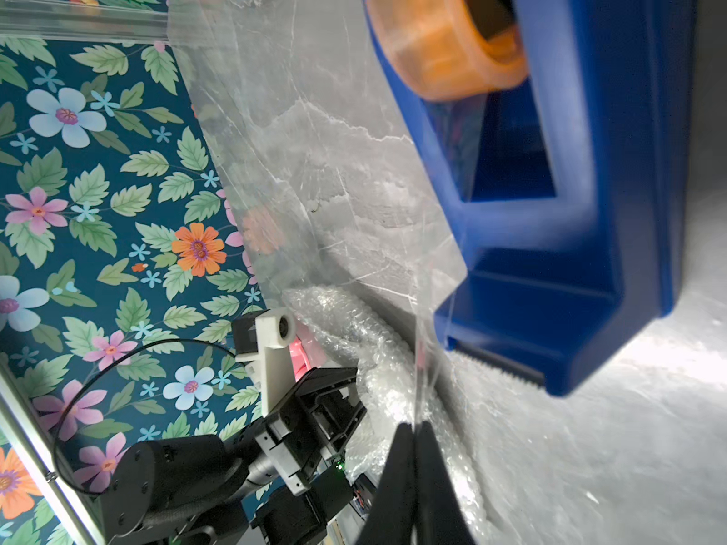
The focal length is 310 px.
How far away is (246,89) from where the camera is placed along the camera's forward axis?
0.356m

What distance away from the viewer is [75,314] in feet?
2.026

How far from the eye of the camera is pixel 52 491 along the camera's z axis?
59.7 cm

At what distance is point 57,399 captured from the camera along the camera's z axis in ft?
2.038

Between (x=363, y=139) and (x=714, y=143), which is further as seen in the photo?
(x=363, y=139)

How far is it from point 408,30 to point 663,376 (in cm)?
14.3

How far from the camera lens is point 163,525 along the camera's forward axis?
0.254 metres

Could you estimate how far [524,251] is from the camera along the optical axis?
86 mm

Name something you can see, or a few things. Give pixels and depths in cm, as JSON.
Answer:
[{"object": "blue tape dispenser", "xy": [618, 227], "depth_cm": 6.5}, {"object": "roll", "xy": [451, 51], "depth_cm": 5.9}]

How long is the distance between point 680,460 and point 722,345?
5.3 cm

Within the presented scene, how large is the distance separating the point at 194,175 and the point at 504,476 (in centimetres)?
72.5

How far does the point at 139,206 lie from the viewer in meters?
0.642

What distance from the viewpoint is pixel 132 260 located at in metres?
0.646

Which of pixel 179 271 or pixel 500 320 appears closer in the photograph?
pixel 500 320

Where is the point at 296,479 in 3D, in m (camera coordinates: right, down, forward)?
(-0.055, 0.165, 0.270)

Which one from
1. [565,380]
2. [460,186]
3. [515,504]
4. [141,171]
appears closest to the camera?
[565,380]

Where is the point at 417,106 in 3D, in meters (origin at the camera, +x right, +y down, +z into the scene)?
(0.015, -0.041, 0.080)

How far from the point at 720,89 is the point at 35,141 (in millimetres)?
823
